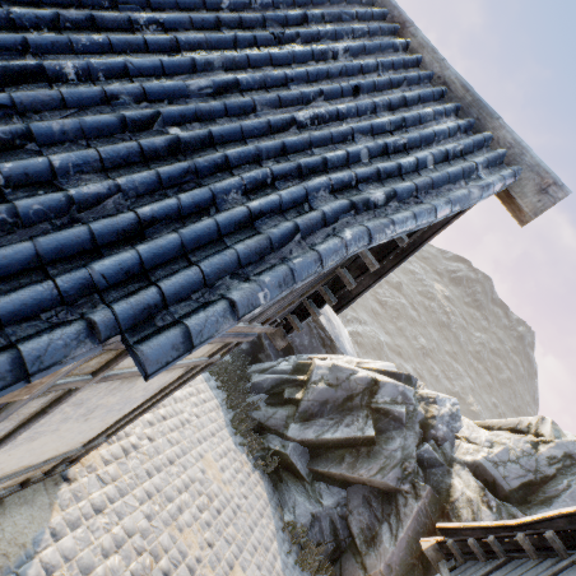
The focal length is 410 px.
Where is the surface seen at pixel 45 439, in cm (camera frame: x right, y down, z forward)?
(-202, 126, 350)

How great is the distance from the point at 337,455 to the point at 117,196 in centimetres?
1044

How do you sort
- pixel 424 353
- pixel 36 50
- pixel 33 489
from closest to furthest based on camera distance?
pixel 36 50
pixel 33 489
pixel 424 353

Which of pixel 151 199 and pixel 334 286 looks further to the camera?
pixel 334 286

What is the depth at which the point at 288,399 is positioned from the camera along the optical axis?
39.3ft

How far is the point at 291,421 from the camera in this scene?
37.2 ft

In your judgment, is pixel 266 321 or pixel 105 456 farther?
pixel 105 456

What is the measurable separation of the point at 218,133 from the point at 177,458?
6.83 metres

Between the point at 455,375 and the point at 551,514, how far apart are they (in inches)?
2831

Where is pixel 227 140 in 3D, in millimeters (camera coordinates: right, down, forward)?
(-331, -817, 2269)

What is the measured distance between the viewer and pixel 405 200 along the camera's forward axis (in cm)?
261

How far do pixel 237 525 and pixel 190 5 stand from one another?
821 cm

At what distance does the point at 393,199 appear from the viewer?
2.53 m

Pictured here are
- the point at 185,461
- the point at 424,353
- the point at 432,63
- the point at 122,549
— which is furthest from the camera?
the point at 424,353

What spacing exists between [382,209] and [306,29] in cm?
163

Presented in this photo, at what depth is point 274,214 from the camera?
2127mm

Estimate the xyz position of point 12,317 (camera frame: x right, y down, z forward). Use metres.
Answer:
(-0.94, 0.10, 1.44)

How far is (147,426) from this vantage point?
7366 millimetres

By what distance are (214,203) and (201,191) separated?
8cm

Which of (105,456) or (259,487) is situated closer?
(105,456)

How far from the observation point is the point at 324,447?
433 inches

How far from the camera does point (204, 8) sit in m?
2.77

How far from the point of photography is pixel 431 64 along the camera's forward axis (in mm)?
3576
